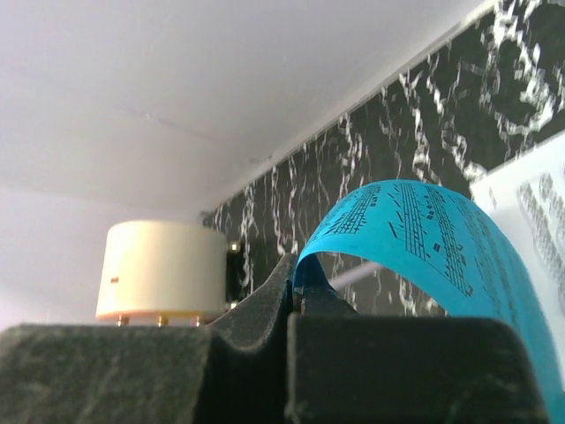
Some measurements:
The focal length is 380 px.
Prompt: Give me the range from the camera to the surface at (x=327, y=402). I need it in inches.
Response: I'd say 1.2 inches.

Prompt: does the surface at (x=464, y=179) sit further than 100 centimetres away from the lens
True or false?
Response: False.

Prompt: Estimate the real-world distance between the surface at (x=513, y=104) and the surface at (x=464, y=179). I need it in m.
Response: Around 0.088 metres, point to point.

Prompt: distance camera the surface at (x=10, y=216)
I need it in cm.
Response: The camera is 87.1 centimetres from the surface at (x=10, y=216).

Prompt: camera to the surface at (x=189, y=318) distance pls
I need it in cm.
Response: 75.5 centimetres or so.

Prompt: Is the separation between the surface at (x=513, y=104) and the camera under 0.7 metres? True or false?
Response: True.

